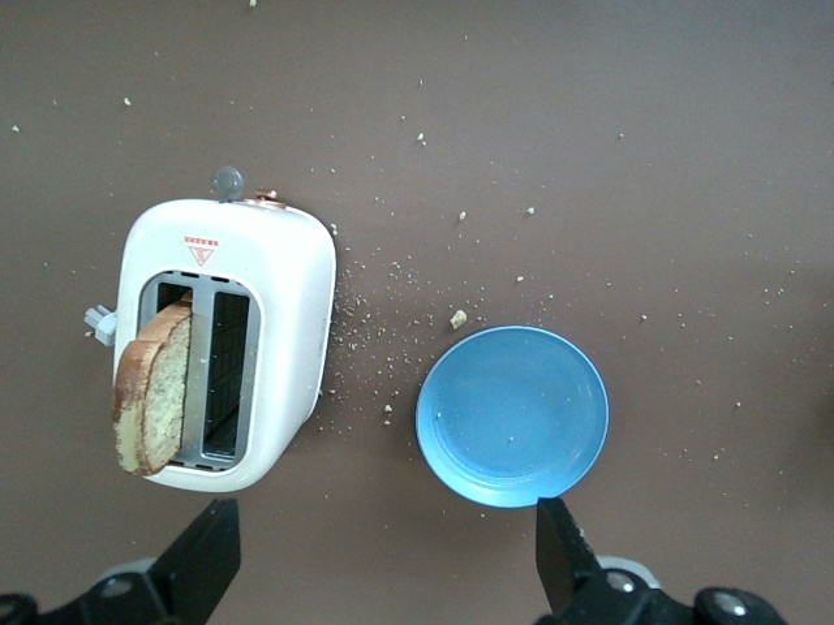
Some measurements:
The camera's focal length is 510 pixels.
1. Need to align with the toaster at (253, 261): what's my horizontal and vertical correction? Roughly is fine.
left: 4 inches; up: 3 inches
2. How much do the fingers need to go left or right to get in line with the blue plate at (514, 402)? Roughly is fine.
right: 4 inches
3. How far forward along the gripper's pointing direction does the toaster at (253, 261) sit relative to the gripper's fingertips? Roughly is fine.
about 8 inches
4. how far till the fingertips are even with the blue plate at (514, 402)
Roughly is fine.
about 14 inches
